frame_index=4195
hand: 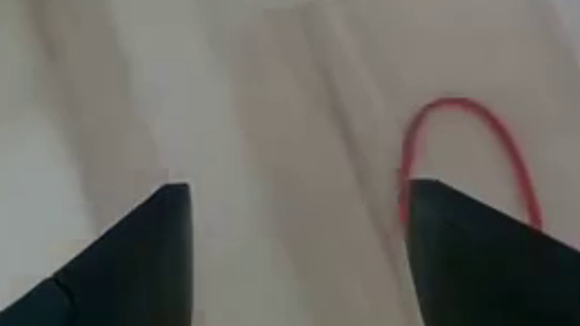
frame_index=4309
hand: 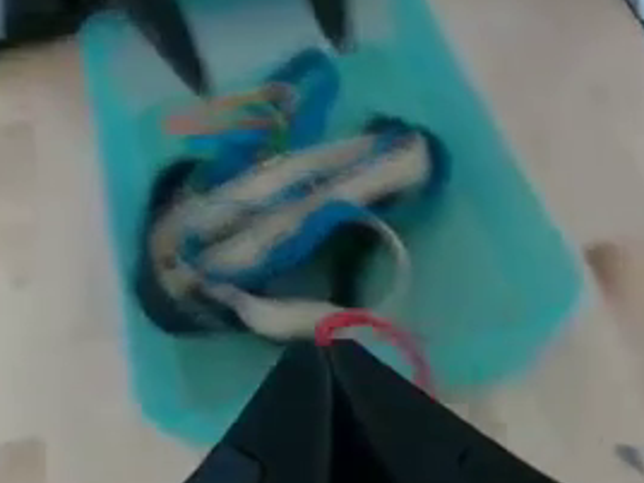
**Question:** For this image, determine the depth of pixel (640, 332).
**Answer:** Maybe 372 mm.

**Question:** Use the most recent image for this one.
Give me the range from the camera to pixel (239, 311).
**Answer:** 357 mm or so.

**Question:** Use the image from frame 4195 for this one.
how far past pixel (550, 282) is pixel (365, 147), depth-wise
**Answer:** Approximately 121 mm.

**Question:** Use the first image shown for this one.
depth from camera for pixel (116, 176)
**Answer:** Depth: 190 mm.

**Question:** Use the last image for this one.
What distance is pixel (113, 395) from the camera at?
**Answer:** Somewhere near 376 mm.

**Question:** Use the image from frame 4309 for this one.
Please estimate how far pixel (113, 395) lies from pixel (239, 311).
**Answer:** The distance is about 80 mm.

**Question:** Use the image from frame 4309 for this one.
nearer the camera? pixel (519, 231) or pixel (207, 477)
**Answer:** Pixel (207, 477), I think.

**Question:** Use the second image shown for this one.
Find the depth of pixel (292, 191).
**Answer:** Close to 382 mm.

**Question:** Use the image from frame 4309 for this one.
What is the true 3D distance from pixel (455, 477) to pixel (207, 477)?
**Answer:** I get 21 mm.

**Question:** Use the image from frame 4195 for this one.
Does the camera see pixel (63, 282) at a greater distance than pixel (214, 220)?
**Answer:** No.

